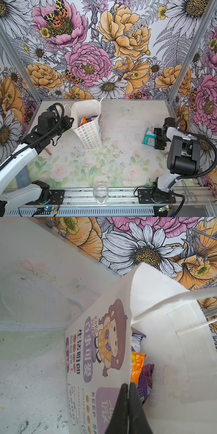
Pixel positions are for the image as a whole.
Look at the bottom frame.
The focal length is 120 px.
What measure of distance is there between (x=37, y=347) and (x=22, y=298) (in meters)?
0.111

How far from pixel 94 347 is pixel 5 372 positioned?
0.199 meters

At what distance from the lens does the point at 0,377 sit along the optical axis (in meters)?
0.258

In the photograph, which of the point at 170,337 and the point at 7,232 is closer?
the point at 170,337

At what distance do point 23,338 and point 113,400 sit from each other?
0.253 meters

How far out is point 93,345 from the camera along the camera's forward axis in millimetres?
174

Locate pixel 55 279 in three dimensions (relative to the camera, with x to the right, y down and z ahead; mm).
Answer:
(-144, -122, 371)

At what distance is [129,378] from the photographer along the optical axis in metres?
0.095

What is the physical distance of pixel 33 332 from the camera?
0.305m

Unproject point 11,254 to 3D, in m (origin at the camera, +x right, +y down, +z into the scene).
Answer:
(-0.228, -0.160, 0.333)

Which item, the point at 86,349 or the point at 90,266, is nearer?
the point at 86,349

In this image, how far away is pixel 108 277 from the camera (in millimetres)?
490

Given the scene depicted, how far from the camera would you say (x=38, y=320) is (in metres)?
0.317

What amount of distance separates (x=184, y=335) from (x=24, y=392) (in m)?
0.324

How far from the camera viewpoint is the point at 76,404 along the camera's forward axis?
0.235 m

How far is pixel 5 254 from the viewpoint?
1.070ft

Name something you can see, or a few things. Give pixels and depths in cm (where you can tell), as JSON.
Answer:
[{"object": "orange packet", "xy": [137, 365]}, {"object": "purple packet", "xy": [145, 382], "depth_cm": 23.2}]

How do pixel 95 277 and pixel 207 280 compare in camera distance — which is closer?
pixel 95 277
